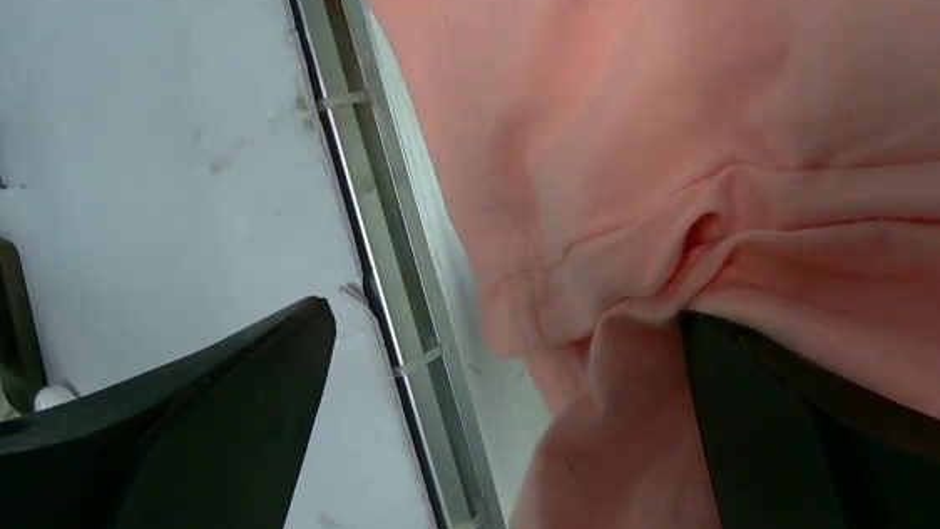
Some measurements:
How far must the jaws travel forward to reach the level of the pink cloth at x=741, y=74 (mm)?
30
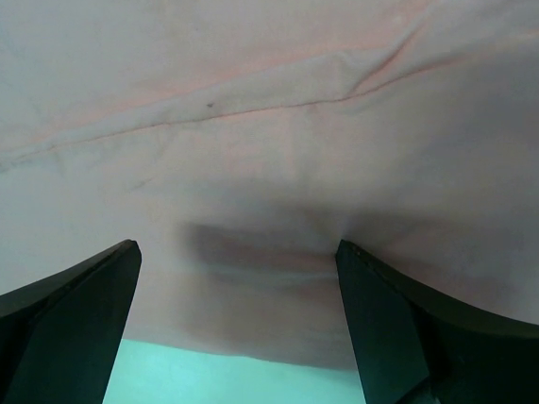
How far must the jaws travel forward to reach the level of the cloth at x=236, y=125 (mm)?
38
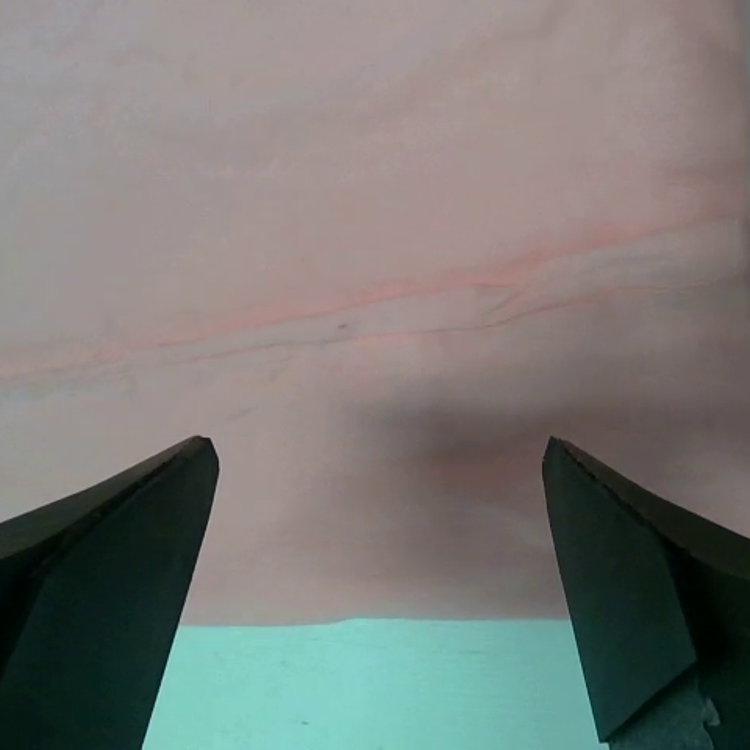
How far must the jaws travel forward to reach the level of the pink cloth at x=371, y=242 (mm)?
107
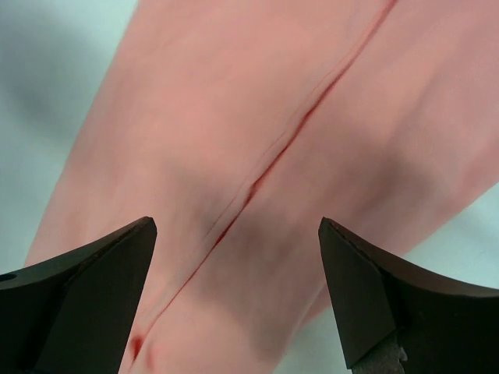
How far must the jaws travel forward to reach the level of the pink cloth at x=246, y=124 (mm)?
64
